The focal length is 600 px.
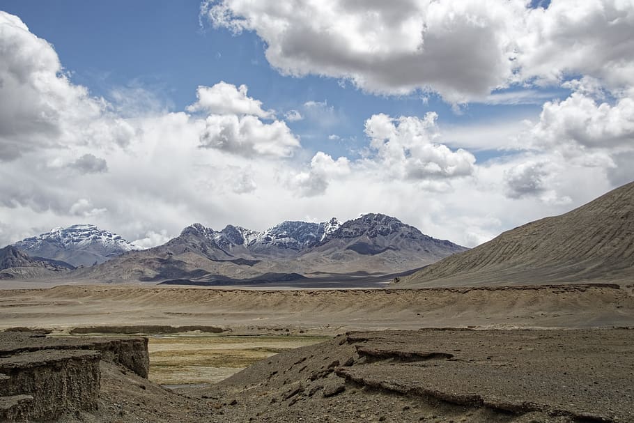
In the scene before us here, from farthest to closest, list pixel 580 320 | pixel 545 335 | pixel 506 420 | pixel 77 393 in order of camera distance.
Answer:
pixel 580 320
pixel 545 335
pixel 77 393
pixel 506 420

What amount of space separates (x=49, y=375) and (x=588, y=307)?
73513 millimetres

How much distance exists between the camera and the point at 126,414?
2058 centimetres

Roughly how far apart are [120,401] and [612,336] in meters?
28.5

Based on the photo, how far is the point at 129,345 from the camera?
1073 inches

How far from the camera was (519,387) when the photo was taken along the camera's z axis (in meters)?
18.5

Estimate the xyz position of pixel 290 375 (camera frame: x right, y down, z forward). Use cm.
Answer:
(-141, 863, 3139)

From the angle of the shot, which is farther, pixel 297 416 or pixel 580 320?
pixel 580 320

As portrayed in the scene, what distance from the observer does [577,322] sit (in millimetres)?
66438

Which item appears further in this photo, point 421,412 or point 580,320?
point 580,320

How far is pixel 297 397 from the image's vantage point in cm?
2506

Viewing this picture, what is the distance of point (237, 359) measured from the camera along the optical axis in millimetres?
48000

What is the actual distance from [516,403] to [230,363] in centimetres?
3315

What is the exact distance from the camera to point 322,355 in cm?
3278

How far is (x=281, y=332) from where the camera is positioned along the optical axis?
251 feet

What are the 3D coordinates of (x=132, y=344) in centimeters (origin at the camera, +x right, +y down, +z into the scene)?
(-852, 615, 2755)

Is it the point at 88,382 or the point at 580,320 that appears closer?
the point at 88,382

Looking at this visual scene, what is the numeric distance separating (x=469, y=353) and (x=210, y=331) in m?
56.5

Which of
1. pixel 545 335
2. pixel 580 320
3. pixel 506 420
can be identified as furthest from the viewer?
pixel 580 320

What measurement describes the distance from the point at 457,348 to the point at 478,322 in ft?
153

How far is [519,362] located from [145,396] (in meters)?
15.4

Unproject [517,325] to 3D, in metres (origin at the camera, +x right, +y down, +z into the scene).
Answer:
(22.42, 12.79, 66.69)

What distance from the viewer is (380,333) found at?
38406 mm
